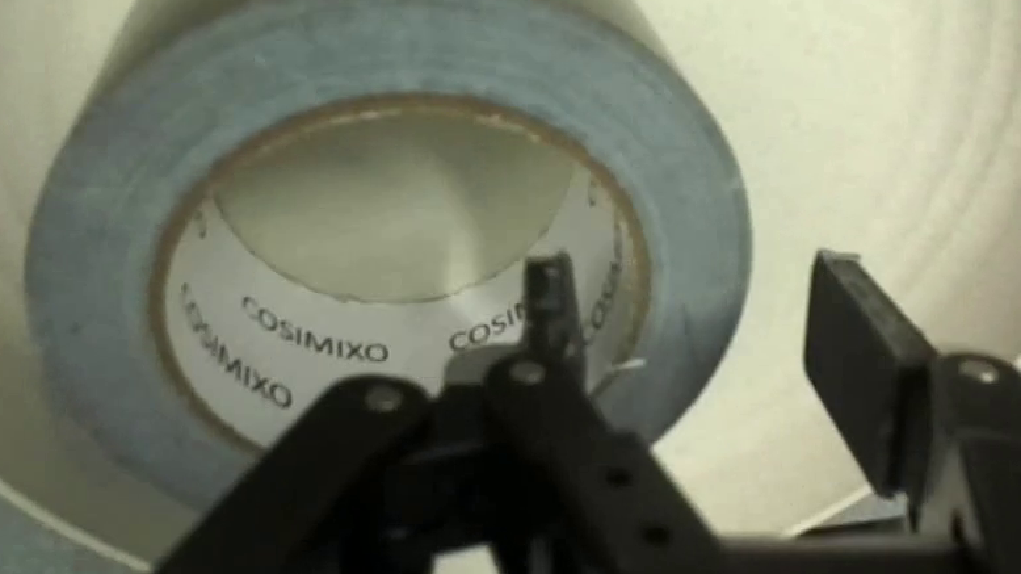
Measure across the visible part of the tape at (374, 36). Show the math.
True size ≈ 9.8 cm
Edge pixels: (30, 230), (717, 127)
Size in pixels = √((717 - 30)² + (230 - 127)²) = 695 px
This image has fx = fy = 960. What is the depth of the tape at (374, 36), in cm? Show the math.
Distance from the camera = focal length · true size / size in pixels = 960 · 9.8 / 695 = 13.5 cm
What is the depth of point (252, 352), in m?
0.193
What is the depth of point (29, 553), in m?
0.264
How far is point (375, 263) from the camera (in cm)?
21.9
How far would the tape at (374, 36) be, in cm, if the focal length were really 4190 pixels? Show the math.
Distance from the camera = focal length · true size / size in pixels = 4190 · 9.8 / 695 = 59.1 cm
